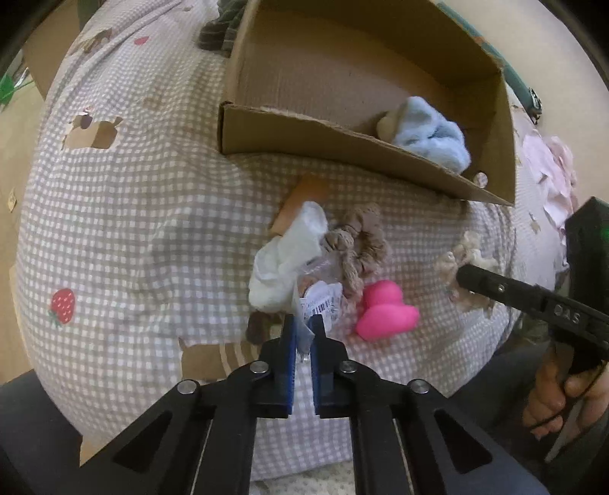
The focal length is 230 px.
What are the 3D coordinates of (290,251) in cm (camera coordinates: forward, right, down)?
(11.7, -0.6, -0.4)

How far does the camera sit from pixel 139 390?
9.6 centimetres

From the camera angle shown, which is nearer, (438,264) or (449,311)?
(438,264)

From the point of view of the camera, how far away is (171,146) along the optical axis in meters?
0.127

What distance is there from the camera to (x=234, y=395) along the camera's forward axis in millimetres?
64

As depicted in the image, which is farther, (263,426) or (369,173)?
(369,173)

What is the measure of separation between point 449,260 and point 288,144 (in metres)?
0.148

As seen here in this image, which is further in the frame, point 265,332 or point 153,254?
point 265,332

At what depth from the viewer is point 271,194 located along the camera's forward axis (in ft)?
0.476

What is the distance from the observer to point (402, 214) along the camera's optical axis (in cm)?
18.4

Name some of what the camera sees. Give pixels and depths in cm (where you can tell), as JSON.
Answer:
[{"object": "thin clear plastic bag", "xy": [305, 293]}, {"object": "cardboard box", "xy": [305, 130], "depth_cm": 9.9}, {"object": "white barcode label", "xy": [320, 305], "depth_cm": 13.0}, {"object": "pink duck", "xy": [385, 316], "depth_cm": 13.8}, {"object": "checked bedcover", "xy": [133, 229], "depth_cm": 11.9}, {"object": "beige scrunchie", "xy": [362, 248], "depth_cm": 16.4}]

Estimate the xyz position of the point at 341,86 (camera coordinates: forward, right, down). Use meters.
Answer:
(0.179, 0.038, -0.166)

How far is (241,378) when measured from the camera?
2.90 inches

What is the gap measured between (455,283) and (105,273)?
253mm

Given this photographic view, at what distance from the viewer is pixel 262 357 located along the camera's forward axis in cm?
8.9

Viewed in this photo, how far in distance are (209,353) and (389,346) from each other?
13.1cm

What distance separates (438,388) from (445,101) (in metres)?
0.358

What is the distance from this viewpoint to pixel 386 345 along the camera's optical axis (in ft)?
0.543
